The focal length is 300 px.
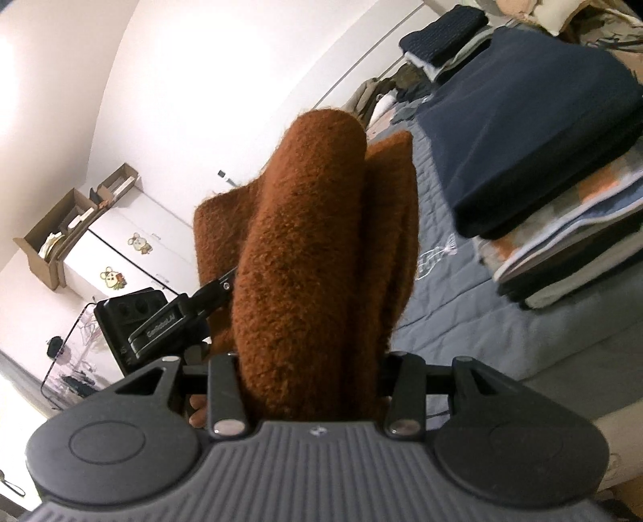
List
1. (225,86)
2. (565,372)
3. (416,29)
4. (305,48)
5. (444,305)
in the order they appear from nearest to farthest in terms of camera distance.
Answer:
(565,372), (444,305), (416,29), (305,48), (225,86)

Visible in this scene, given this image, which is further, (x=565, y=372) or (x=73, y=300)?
(x=73, y=300)

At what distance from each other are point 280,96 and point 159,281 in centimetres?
179.9

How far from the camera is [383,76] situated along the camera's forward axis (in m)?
1.401

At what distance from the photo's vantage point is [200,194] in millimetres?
2542

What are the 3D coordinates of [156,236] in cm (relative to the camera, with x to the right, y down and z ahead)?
(-153.9, -31.5, 253.1)

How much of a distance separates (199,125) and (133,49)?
3.069ft

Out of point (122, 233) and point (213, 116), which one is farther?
point (122, 233)

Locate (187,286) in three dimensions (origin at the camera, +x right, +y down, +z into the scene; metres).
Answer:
(-1.179, 0.153, 2.514)

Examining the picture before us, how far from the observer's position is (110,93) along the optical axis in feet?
5.946

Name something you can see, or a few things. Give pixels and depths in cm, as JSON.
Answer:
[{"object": "white wall", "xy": [160, 80], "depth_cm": 173.3}]

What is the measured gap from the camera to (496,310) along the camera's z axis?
28.7 cm

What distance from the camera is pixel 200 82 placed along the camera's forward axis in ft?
5.677

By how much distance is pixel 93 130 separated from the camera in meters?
2.080

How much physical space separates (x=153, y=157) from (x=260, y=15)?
1.593 m

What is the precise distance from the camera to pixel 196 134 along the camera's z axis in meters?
2.071

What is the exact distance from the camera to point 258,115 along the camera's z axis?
6.147 ft

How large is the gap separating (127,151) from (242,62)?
1501mm
